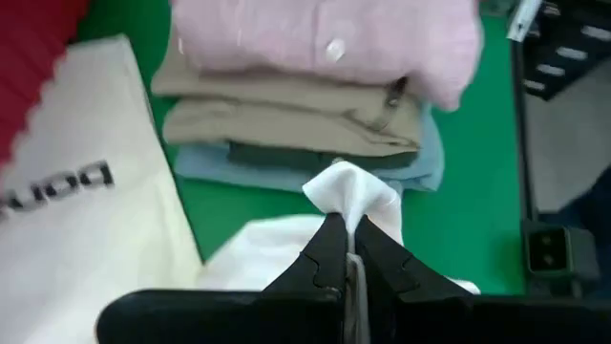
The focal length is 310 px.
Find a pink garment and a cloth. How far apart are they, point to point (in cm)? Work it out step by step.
Pink garment: at (359, 41), depth ~ 22.8 cm
Cloth: at (202, 162), depth ~ 28.6 cm
Offset in the image plane ~ 16.1 cm
Depth offset = 28.6 - 22.8 = 5.8 cm
Total distance = sqrt(offset in the image plane**2 + depth offset**2) = sqrt(16.1**2 + 5.8**2) = 17.1 cm
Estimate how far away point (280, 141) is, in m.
0.247
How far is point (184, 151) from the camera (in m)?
0.287
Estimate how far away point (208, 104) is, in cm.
26.2
